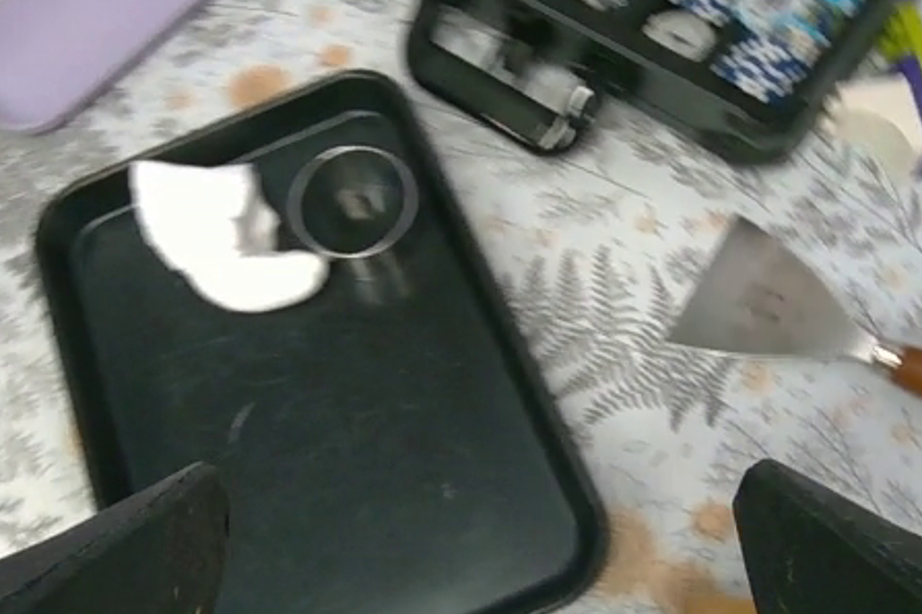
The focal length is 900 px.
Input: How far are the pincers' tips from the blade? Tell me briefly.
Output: That's about 0.370 m.
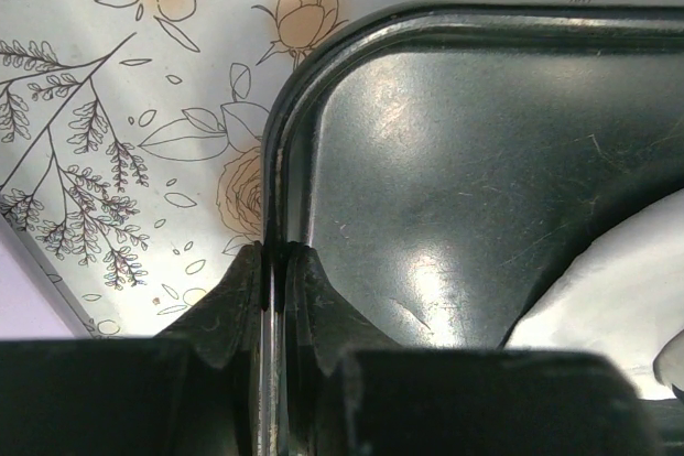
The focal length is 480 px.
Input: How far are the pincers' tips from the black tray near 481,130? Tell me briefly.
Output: That's about 0.072 m.
